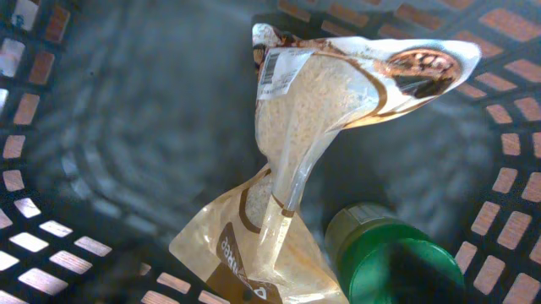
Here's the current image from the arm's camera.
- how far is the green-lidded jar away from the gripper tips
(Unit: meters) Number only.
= 0.103
